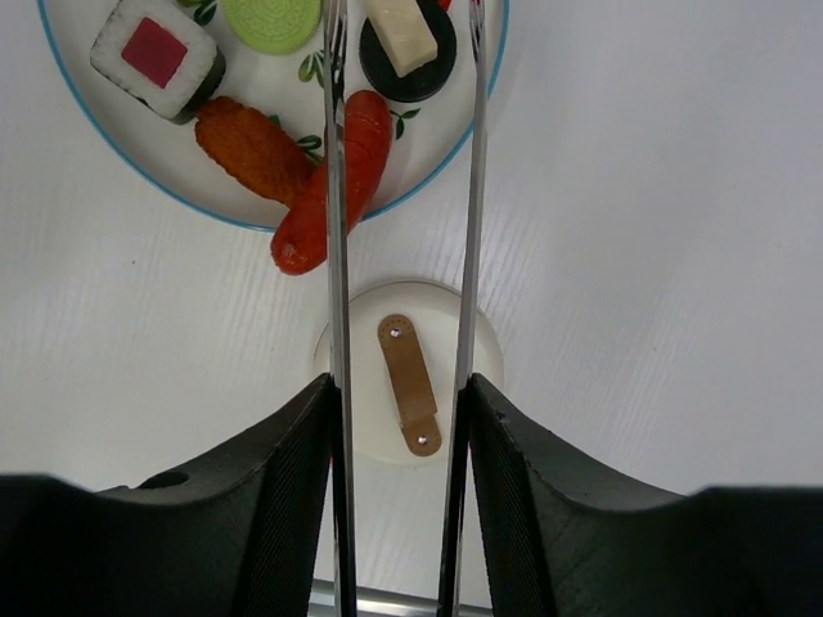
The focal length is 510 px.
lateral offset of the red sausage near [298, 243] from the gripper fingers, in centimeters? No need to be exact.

Estimate: 4 centimeters to the left.

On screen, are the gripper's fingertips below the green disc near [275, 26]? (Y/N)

Y.

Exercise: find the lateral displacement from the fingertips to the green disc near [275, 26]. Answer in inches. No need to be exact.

Maybe 2 inches to the left.

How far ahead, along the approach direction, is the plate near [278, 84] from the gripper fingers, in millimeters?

I'd say 161 millimeters.

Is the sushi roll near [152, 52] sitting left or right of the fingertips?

My answer: left.

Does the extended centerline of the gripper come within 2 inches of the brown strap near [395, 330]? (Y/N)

N

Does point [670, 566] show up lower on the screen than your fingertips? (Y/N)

Y.

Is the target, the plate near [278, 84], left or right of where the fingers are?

Left, as far as I can tell.

